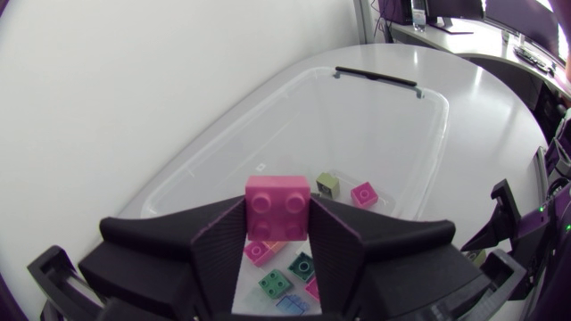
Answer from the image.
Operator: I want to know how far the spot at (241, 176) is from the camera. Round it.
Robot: 9 in.
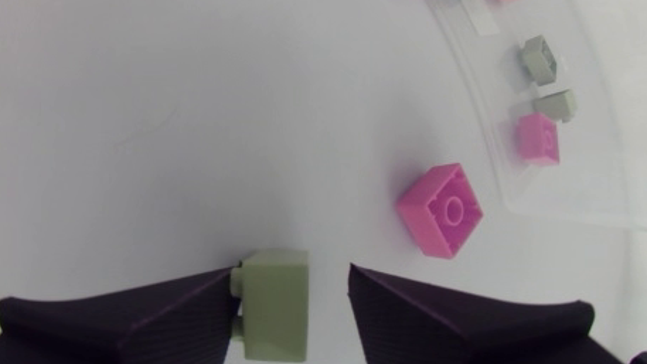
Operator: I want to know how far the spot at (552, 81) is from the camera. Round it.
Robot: 8 in.
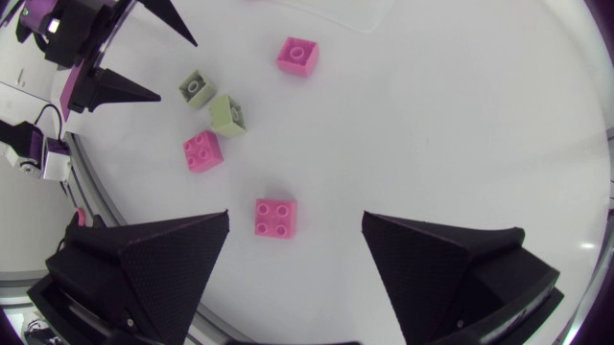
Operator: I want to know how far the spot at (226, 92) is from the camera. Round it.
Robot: 9 in.
